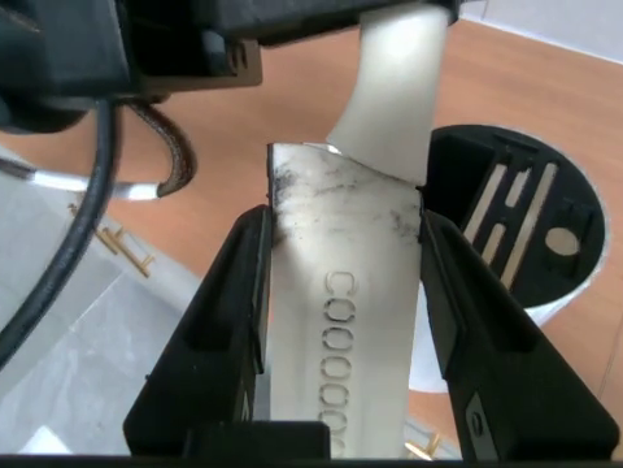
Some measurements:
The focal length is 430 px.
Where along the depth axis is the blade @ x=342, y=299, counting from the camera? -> 12.7 centimetres
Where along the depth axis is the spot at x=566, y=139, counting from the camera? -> 57.7 centimetres
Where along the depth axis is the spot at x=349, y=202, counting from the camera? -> 12.6 centimetres
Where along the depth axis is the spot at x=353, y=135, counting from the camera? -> 12.4 centimetres
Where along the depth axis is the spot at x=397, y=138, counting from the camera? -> 12.2 centimetres
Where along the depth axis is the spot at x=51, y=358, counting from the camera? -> 137.7 centimetres
